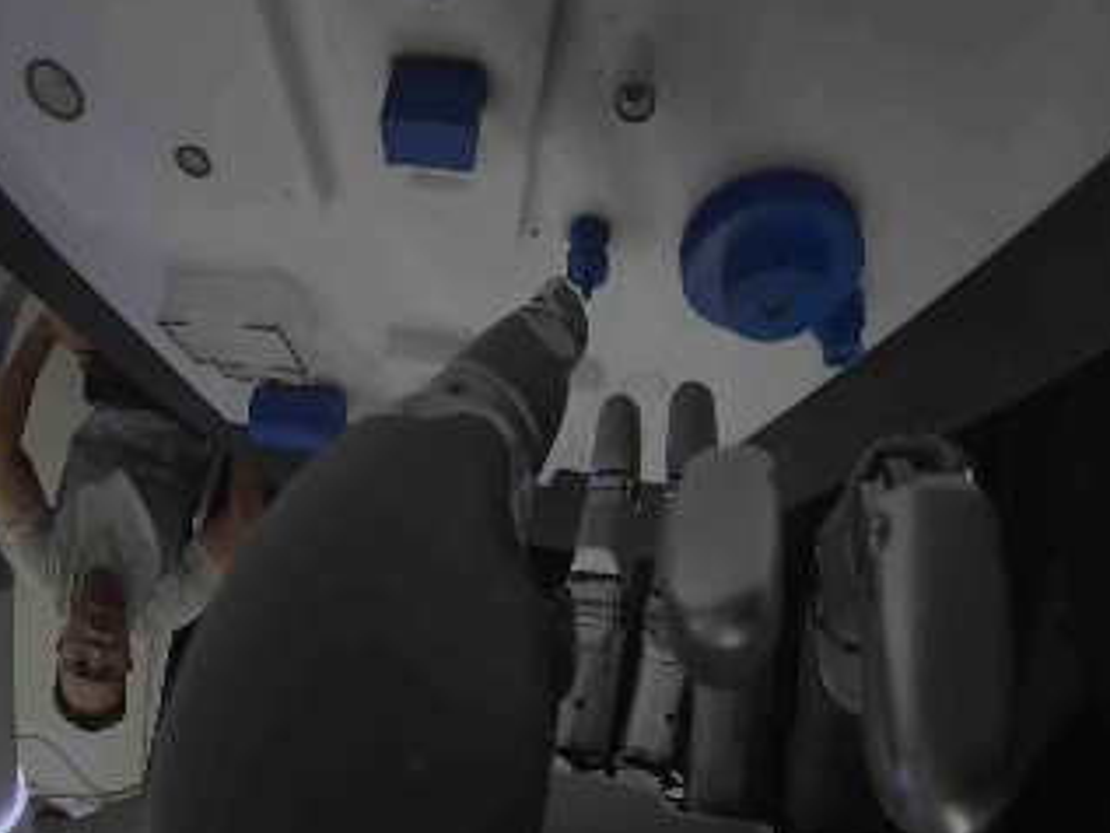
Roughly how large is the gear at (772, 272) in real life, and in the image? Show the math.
Actual size ≈ 4.6 cm
Endpoints: (772, 169), (772, 341)
Apparent size = 341 − 169 = 172 px
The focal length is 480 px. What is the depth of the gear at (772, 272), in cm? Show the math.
Depth = focal length × actual size / apparent size = 480 × 4.6 / 172 = 12.8 cm
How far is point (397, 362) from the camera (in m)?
0.215
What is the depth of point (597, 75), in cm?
9.8
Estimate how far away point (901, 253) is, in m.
0.117
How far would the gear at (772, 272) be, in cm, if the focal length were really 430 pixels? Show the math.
Depth = focal length × actual size / apparent size = 430 × 4.6 / 172 = 11.5 cm
